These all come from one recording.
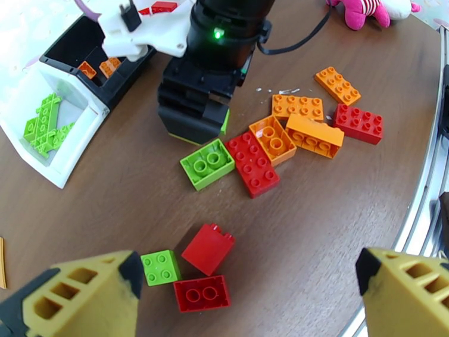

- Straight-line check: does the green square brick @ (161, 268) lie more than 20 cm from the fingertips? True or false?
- False.
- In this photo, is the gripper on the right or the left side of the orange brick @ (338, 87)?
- Left.
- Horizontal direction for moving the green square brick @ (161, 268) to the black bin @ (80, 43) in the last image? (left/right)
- Left.
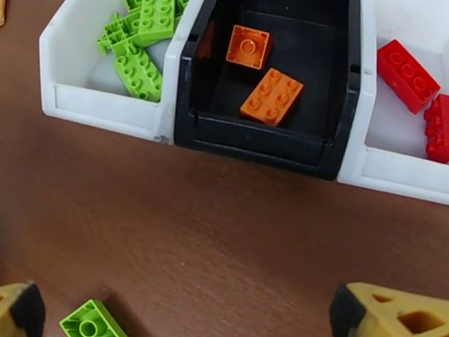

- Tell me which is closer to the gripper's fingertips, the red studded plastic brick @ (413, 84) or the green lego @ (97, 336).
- The green lego.
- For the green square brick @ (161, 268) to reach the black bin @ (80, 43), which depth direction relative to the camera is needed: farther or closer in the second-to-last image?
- Farther.
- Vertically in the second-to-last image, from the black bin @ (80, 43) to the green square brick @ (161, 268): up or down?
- Down.
